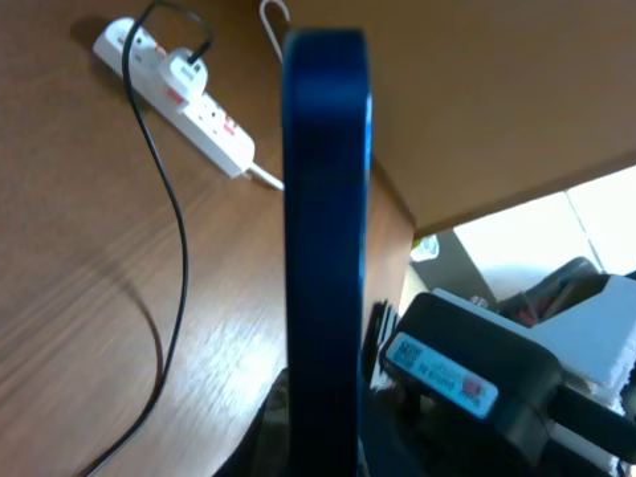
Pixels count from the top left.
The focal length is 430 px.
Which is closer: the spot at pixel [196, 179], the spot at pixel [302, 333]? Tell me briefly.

The spot at pixel [302, 333].

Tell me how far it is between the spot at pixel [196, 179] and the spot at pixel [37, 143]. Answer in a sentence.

They're about 16.4 centimetres apart.

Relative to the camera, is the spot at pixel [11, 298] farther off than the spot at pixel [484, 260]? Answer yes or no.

no

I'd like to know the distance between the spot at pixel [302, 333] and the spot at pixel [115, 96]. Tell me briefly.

Looks like 46.6 centimetres.

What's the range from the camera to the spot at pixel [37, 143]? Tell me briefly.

About 36.3 centimetres from the camera.

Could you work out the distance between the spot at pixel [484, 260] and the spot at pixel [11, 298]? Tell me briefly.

approx 283.4 centimetres

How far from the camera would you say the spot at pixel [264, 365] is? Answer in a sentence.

I'd say 47.5 centimetres.

